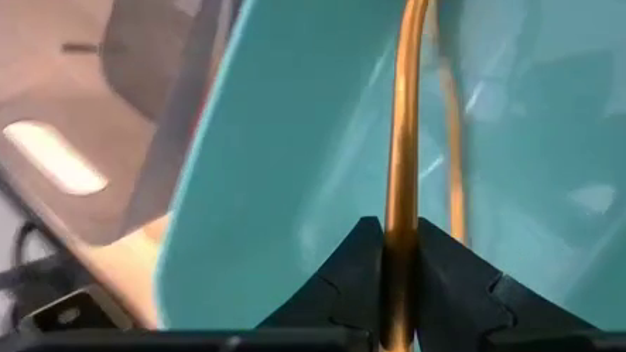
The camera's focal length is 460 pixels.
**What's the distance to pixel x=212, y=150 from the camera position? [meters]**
The camera is 0.16 meters from pixel x=212, y=150.

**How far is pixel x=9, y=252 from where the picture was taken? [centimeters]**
Roughly 37 centimeters.

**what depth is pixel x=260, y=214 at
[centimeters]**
Its depth is about 20 centimeters.

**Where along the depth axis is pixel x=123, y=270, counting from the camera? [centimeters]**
31 centimeters from the camera.

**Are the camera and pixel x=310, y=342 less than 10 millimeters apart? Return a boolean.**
False

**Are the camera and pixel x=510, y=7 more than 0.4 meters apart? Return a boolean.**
False

